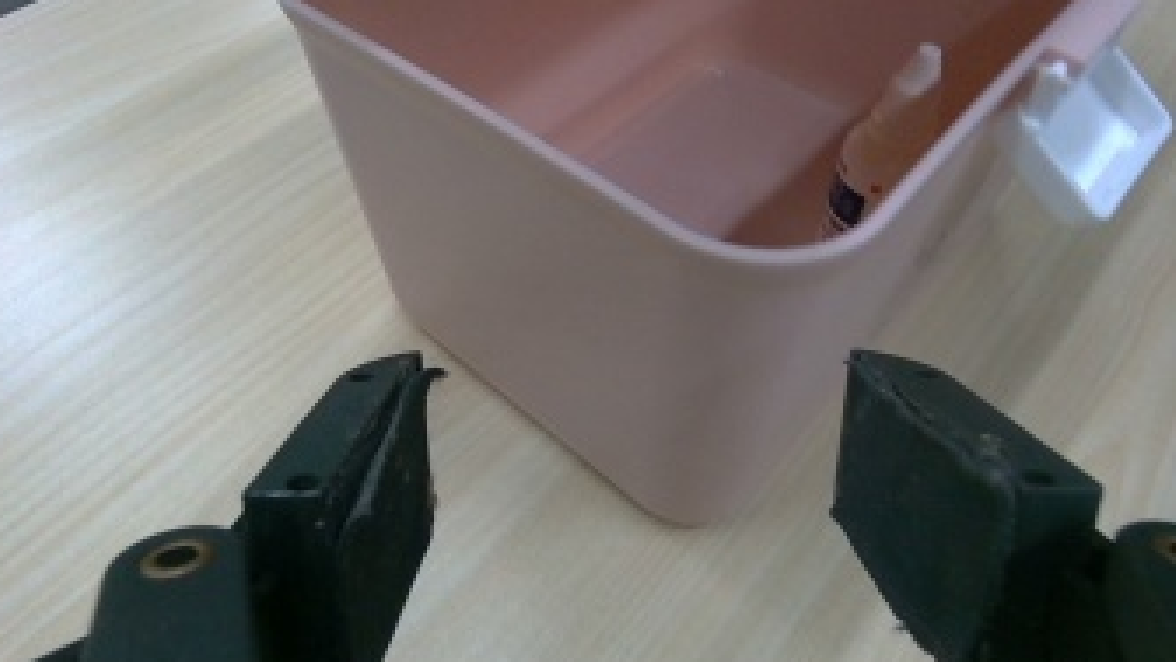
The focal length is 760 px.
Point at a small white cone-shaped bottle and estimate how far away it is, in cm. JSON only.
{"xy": [890, 138], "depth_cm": 23.9}
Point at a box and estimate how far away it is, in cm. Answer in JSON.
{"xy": [600, 85], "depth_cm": 31.5}
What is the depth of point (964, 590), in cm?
7.5
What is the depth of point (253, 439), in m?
0.250
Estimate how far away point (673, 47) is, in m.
0.340
